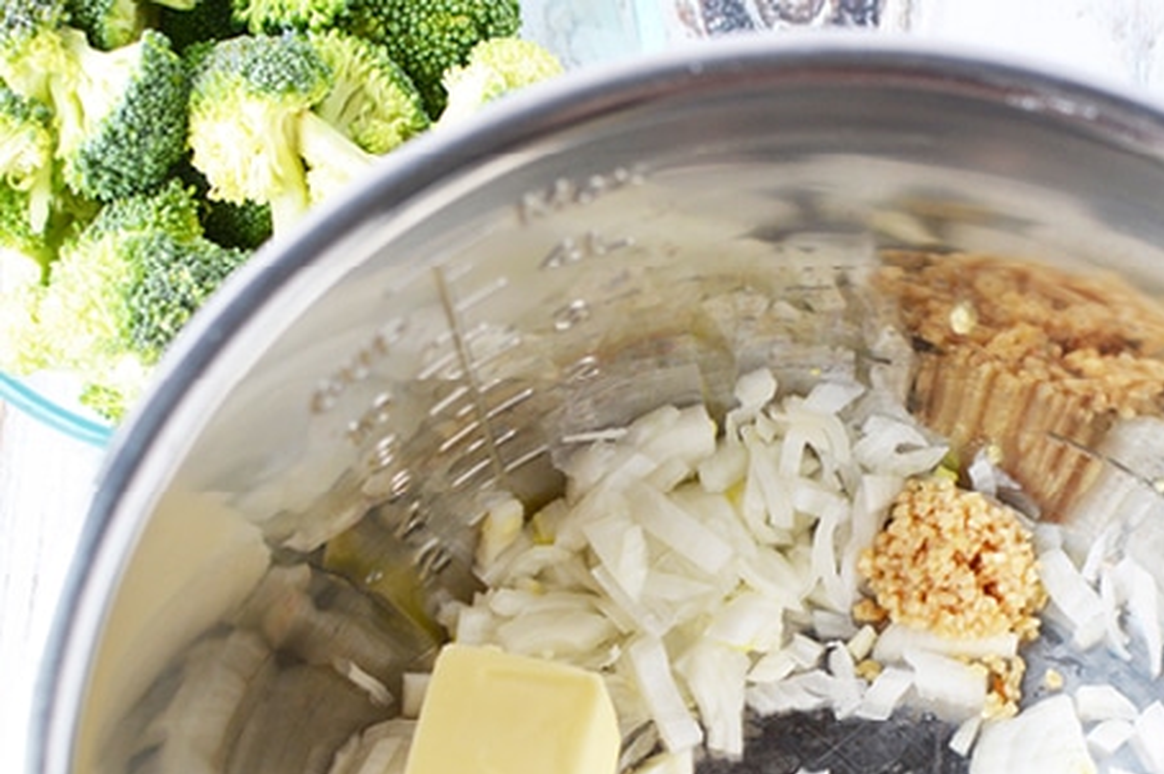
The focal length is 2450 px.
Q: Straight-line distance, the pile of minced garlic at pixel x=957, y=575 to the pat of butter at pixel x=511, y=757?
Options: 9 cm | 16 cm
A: 9 cm
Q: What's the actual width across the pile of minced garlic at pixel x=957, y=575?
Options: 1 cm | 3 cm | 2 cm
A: 3 cm
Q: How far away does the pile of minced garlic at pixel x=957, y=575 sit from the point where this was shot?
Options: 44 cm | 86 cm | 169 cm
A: 44 cm
